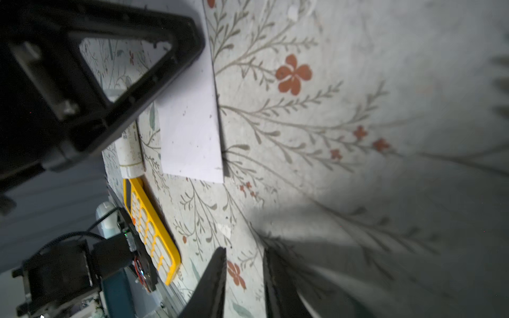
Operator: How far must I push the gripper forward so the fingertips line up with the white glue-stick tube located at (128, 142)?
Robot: 5.2 in
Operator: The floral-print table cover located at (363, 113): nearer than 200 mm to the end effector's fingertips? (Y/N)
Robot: Y
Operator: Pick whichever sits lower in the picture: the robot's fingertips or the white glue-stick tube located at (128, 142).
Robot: the robot's fingertips
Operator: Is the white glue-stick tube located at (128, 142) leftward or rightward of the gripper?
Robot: left
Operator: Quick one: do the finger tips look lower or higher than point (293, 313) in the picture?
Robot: higher
